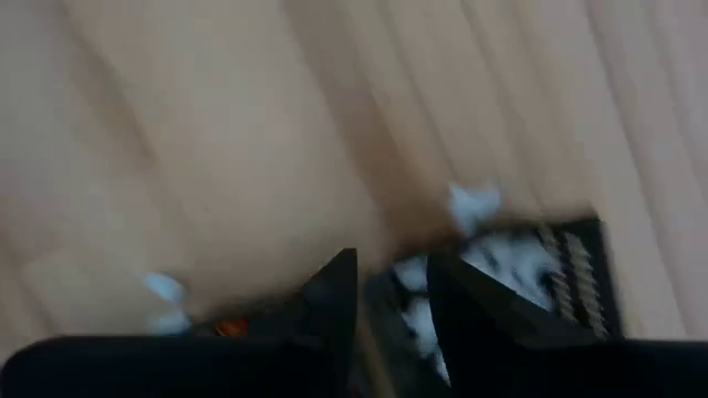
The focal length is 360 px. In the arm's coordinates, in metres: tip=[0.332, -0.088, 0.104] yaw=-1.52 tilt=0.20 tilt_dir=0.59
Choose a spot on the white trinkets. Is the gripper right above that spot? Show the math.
White trinkets: at (503, 265)
Going straight down, the gripper lands at: (393, 198)
Offset right in the picture ≈ 0.063 m
Offset up in the picture ≈ -0.036 m
Picture right, in the arm's axes = (cos(yaw), sin(yaw)) = (cos(-1.52), sin(-1.52)) = (0.051, -0.999)
Picture up, in the arm's axes = (-sin(yaw), cos(yaw)) = (0.999, 0.051)
Move = offset right × picture right + offset up × picture up = 0.063 × (0.051, -0.999) + (-0.036) × (0.999, 0.051) = (-0.033, -0.065) m
New position = tip + move = (0.332, -0.088) + (-0.033, -0.065) = (0.299, -0.153) m
Length of the move = √((-0.033)² + (-0.065)²) = 0.073 m
Lined up (within 0.02 m)? 0.073 ≥ 0.02, so no
